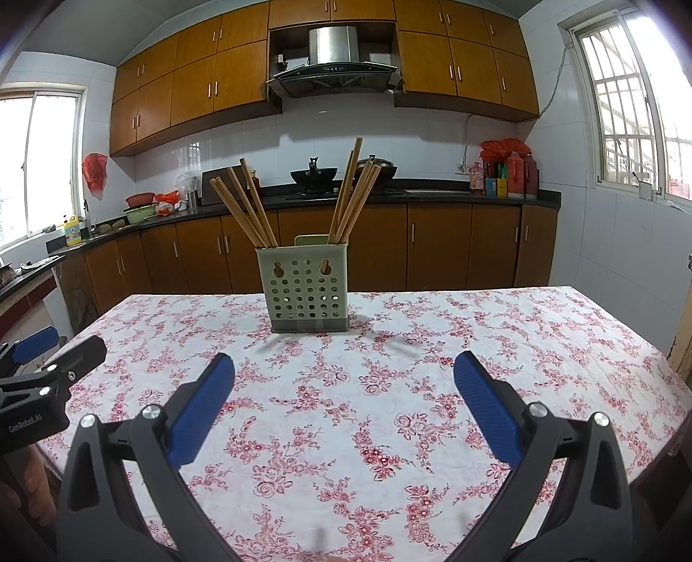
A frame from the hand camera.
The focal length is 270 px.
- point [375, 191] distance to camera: 1.6 m
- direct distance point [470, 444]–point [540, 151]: 2.2 m
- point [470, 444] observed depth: 0.2 m
